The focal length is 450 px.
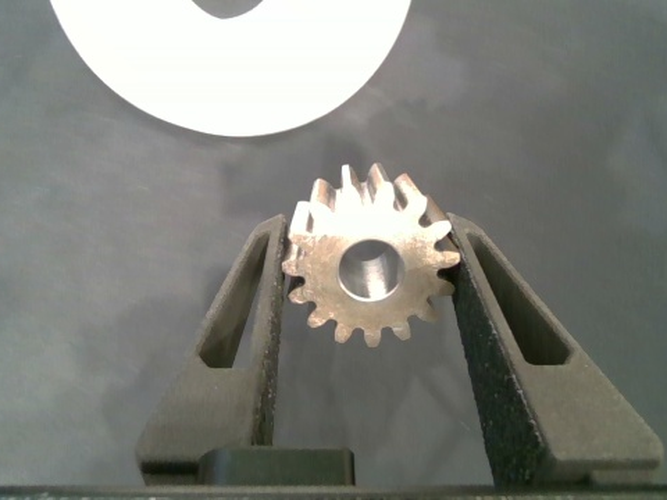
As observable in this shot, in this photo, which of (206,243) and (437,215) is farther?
(206,243)

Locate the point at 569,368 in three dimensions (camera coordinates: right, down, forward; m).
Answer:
(0.039, 0.020, 0.076)

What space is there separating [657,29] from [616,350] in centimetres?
14.4

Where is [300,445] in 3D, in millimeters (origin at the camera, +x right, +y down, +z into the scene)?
(-16, 97, 224)

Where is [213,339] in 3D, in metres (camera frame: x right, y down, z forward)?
(-0.022, 0.016, 0.082)

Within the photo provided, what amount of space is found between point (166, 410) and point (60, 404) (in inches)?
7.43

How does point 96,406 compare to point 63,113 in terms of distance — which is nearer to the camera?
point 63,113

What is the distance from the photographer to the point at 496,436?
0.269 ft

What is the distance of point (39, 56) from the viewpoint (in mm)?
184

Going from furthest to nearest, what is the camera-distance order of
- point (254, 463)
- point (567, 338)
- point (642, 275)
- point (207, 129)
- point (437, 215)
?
point (642, 275), point (207, 129), point (437, 215), point (567, 338), point (254, 463)

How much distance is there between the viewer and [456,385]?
0.725ft

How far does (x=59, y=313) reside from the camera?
0.206 metres

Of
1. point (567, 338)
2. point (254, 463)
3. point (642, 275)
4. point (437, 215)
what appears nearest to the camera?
point (254, 463)

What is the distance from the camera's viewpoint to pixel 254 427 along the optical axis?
0.222ft

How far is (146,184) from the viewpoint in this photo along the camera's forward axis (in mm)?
196

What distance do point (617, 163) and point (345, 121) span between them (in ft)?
0.401

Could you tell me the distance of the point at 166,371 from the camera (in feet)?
0.702

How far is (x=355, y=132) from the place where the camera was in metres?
0.195

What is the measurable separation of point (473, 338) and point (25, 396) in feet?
0.724

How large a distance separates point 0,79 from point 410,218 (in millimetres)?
190

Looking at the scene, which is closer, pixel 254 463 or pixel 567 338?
pixel 254 463

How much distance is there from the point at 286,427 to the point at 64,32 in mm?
202

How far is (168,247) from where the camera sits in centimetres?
20.2
